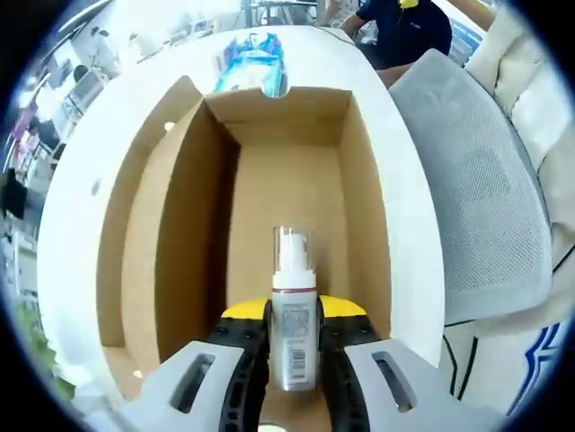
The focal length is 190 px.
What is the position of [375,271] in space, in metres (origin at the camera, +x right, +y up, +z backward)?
(0.058, -0.041, -0.123)

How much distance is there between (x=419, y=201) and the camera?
0.217 m

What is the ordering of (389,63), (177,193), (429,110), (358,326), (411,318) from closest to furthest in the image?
(358,326), (177,193), (411,318), (429,110), (389,63)

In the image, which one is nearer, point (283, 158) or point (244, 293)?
point (244, 293)

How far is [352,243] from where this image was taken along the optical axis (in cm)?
17.7

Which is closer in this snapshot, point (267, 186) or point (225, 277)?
point (225, 277)

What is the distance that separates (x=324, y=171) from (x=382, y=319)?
173mm

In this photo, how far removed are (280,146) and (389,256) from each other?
7.46 inches

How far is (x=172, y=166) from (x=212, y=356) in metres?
0.133

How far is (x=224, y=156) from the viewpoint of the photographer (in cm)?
20.9

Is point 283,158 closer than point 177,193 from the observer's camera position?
No

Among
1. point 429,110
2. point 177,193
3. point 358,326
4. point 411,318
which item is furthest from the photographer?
point 429,110

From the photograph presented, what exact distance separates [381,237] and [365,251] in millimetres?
30

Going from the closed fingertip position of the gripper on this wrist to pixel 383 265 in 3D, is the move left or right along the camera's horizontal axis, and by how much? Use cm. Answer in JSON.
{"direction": "right", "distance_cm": 6.1}

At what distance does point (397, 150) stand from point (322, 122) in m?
0.132

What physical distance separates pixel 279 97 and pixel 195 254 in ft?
0.551

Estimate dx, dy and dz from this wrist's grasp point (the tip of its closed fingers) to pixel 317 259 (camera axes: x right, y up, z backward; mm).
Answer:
(26, 4, -66)

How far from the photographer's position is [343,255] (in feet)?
0.631

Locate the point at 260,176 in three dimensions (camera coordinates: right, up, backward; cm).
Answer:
(-4.0, 4.4, -22.0)

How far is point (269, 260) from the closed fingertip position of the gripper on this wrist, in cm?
6.9

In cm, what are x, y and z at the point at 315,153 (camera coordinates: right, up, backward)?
(2.7, 7.7, -23.2)

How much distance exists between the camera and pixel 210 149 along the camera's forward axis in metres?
0.177

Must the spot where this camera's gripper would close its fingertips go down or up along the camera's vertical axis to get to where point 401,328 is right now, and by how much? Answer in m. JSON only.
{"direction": "down", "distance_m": 0.081}

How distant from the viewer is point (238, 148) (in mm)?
231

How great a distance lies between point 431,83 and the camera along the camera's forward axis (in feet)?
0.699

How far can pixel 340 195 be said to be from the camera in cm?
21.4

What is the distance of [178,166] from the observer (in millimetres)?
129
